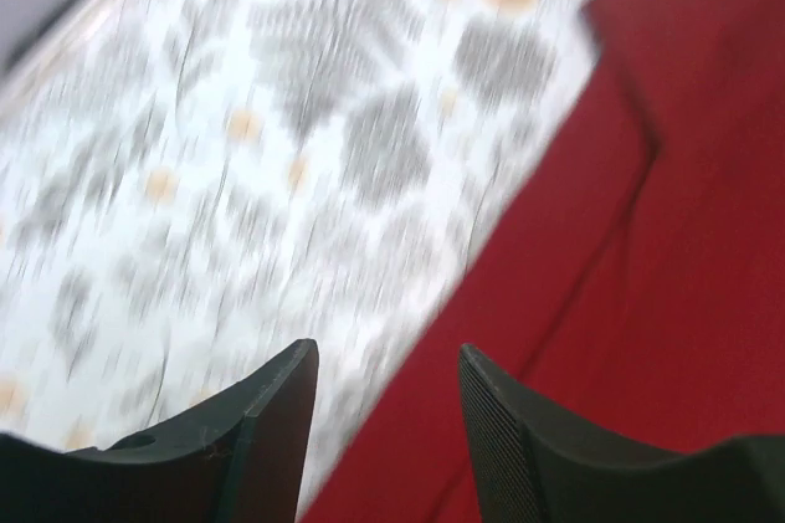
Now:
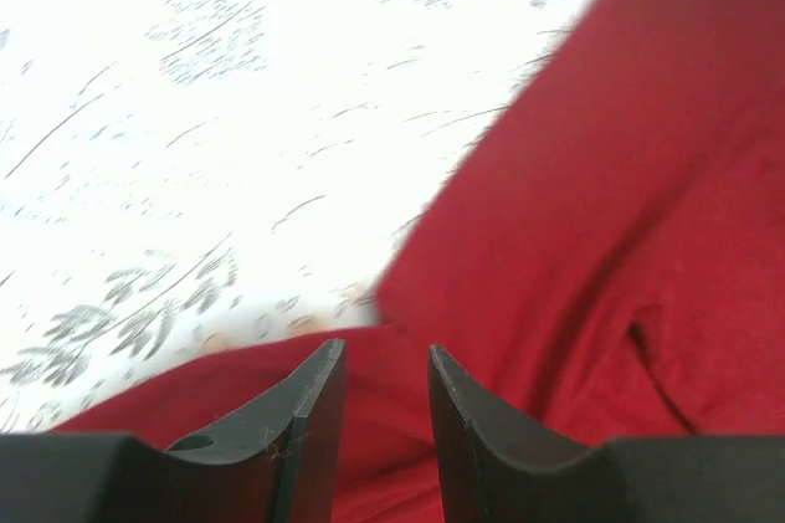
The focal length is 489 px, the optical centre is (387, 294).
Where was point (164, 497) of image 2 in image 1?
on the gripper
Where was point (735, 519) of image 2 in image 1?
on the gripper
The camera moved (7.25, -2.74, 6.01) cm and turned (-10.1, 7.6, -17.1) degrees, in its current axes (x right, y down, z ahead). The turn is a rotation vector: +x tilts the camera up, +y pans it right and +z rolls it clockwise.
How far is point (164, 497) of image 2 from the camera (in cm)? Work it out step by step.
In image 1: it moves with the camera, so can't triangulate
Estimated depth ~ 3.7 cm
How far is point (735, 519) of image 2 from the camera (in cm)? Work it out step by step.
In image 1: it moves with the camera, so can't triangulate
Estimated depth ~ 3.0 cm
